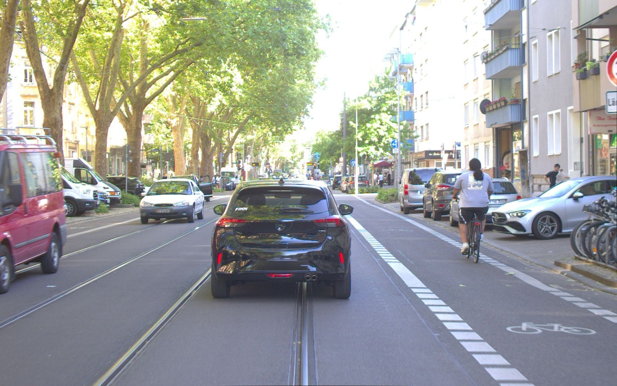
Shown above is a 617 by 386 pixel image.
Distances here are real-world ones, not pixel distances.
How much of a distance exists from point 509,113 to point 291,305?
1792 inches

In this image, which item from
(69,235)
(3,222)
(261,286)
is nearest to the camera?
(261,286)

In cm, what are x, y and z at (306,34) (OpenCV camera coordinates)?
(1, -839, 6010)

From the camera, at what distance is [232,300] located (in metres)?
13.1

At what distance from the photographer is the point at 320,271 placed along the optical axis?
12392mm

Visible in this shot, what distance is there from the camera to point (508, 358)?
959 cm

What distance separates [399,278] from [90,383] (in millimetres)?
8943

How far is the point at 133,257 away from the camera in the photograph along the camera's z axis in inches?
787

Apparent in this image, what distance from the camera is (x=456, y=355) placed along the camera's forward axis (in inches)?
378

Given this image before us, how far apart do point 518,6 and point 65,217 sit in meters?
40.7

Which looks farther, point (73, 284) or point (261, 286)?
point (73, 284)

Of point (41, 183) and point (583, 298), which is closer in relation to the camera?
point (583, 298)

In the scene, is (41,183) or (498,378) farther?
(41,183)

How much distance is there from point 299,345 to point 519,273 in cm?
894

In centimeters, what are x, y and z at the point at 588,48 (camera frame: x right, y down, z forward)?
(944, -466, 3678)

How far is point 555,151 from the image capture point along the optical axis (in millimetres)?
47608

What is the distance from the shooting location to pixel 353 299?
12891mm

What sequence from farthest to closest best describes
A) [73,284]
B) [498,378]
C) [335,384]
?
[73,284]
[498,378]
[335,384]

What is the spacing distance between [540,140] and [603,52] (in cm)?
1078

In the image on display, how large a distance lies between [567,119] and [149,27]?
29.1m

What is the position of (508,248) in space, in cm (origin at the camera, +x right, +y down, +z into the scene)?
(443, 130, 2419)

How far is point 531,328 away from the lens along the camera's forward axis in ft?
37.7

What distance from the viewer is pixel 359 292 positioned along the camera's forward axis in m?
14.2
